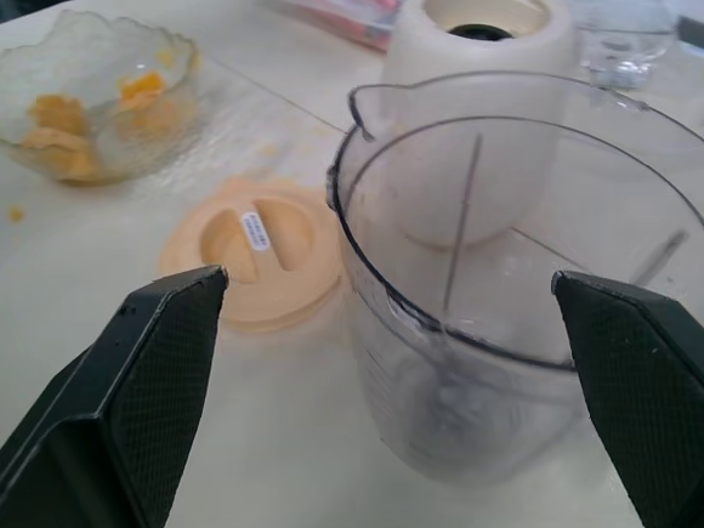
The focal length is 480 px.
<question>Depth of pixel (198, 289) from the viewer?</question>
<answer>8.4 centimetres</answer>
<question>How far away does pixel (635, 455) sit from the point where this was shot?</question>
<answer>7.3 centimetres</answer>
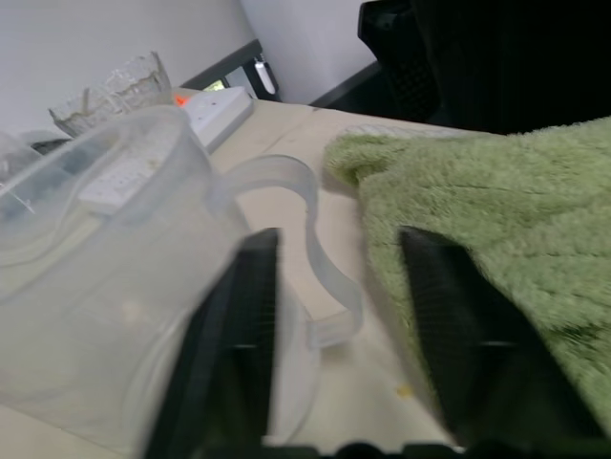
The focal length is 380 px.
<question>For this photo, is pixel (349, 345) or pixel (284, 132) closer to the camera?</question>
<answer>pixel (349, 345)</answer>
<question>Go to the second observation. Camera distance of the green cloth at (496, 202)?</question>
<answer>13.1 centimetres</answer>
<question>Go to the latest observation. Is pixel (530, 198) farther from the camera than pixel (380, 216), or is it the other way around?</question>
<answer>pixel (380, 216)</answer>
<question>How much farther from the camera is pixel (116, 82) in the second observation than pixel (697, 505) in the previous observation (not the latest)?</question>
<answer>42.3 centimetres</answer>
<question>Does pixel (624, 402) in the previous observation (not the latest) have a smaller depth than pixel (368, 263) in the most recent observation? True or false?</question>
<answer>true</answer>
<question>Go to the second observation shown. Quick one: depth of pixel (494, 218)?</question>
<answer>12.8 centimetres</answer>
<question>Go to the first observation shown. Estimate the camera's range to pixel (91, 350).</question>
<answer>6.4 centimetres</answer>
